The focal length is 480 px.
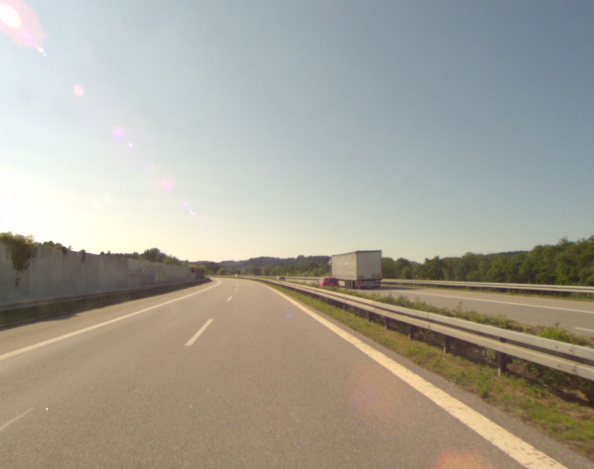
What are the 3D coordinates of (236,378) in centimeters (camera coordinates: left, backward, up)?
(101, -757, -233)

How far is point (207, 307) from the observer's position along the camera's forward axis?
2349 cm

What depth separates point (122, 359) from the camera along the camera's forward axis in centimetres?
939

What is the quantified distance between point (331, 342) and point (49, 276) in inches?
775

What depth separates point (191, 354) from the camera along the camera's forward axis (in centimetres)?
989

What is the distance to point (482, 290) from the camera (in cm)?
3904

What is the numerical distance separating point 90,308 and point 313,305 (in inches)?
457

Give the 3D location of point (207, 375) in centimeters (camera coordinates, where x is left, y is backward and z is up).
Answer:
(151, -770, -235)

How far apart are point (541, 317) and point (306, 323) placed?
383 inches

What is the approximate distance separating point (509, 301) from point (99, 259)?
27.0 metres

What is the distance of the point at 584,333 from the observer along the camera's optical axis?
48.1 ft

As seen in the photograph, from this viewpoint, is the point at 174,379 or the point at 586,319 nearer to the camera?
the point at 174,379

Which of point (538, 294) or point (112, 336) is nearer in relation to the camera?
point (112, 336)

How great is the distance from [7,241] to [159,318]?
26.9 feet

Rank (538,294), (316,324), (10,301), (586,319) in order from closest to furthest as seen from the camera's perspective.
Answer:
(316,324) → (586,319) → (10,301) → (538,294)

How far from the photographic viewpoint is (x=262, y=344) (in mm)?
11027

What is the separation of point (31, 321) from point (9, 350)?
7155mm

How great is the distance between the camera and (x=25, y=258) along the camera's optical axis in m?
21.7

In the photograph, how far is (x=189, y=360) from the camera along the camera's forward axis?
9.14 m

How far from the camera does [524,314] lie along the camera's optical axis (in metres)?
20.5

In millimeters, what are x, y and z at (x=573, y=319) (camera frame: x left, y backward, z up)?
(-9804, -18092, -3143)

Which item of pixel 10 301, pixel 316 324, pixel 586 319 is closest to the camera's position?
pixel 316 324
